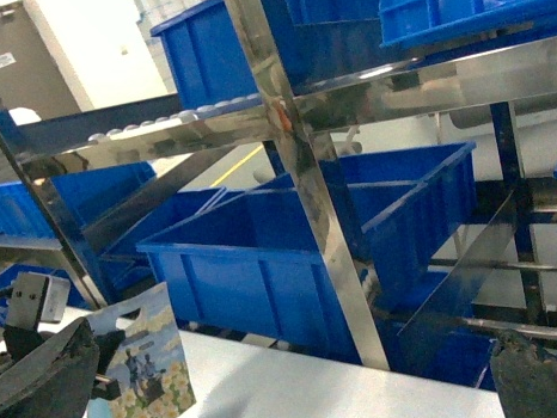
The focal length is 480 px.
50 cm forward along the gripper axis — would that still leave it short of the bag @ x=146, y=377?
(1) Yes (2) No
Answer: 2
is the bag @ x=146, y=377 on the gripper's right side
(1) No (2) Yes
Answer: 1
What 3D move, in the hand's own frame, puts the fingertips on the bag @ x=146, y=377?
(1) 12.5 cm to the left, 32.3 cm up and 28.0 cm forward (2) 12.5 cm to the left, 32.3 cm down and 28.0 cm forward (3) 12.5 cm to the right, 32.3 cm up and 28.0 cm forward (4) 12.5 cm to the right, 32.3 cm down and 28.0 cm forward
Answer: 2
